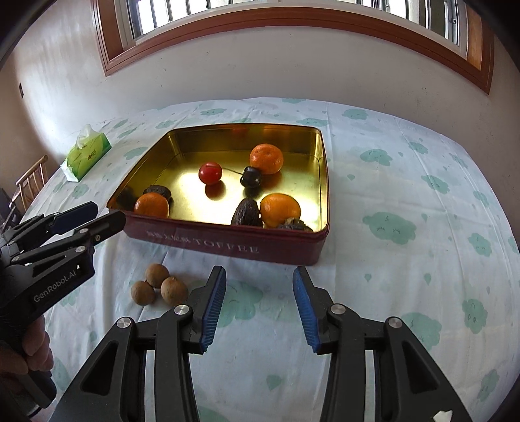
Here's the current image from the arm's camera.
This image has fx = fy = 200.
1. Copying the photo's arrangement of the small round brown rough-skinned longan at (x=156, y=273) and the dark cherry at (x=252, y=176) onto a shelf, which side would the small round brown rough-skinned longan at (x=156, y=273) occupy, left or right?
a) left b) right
a
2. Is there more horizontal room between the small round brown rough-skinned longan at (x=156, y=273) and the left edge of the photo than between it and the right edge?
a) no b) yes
a
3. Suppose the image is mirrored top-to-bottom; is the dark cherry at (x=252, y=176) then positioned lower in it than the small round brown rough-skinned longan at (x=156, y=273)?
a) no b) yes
b
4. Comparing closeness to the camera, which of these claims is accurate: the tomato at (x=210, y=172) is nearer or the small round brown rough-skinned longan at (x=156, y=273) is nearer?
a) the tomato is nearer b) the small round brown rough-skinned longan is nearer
b
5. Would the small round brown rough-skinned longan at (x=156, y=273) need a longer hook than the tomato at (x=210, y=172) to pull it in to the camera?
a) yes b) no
b
